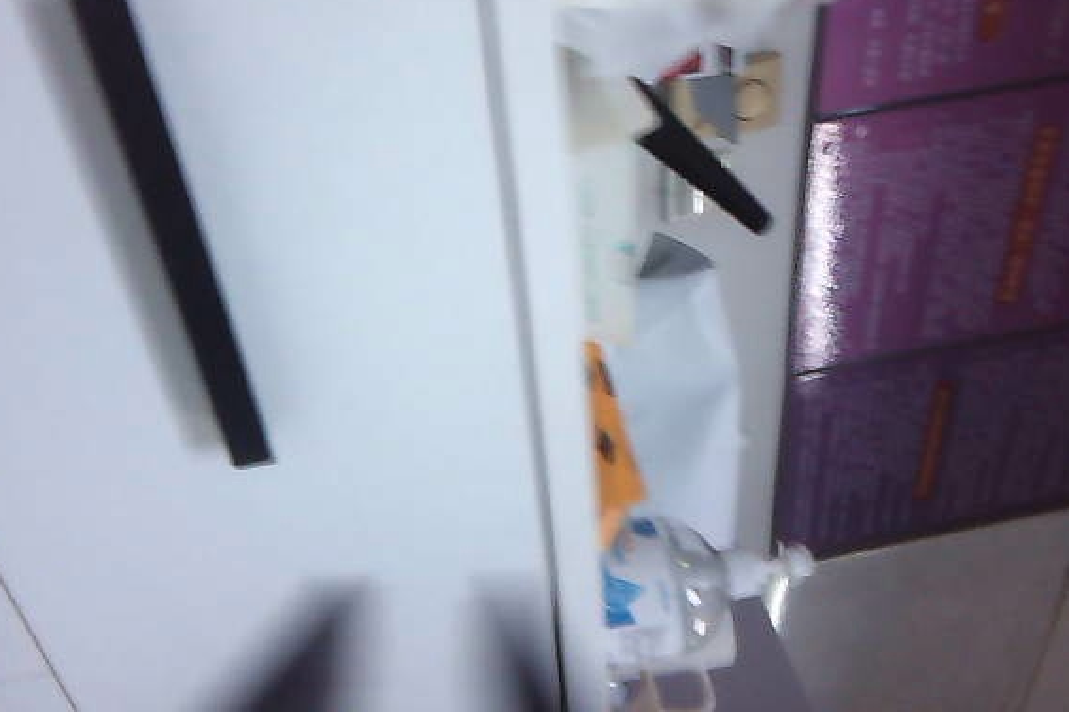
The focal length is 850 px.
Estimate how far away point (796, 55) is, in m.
1.013
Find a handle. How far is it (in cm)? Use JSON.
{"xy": [169, 221], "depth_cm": 23.3}
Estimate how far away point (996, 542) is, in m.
1.478
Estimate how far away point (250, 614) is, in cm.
32.4
